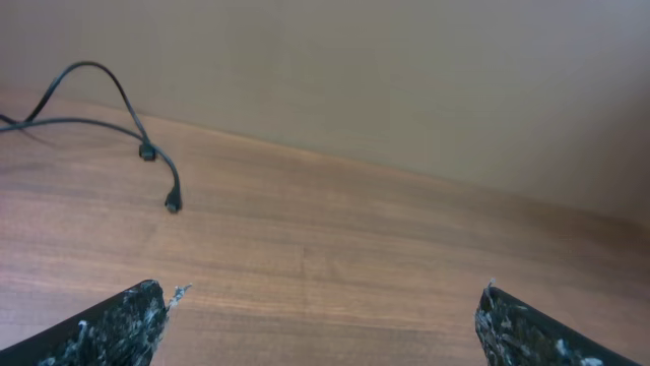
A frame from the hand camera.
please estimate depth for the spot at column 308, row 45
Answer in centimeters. 54.8 centimeters
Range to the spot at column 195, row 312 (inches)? 11.1 inches
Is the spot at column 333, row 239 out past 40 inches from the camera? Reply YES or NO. NO
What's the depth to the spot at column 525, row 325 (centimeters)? 7.4 centimeters
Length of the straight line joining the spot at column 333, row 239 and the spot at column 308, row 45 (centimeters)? 32.9 centimeters
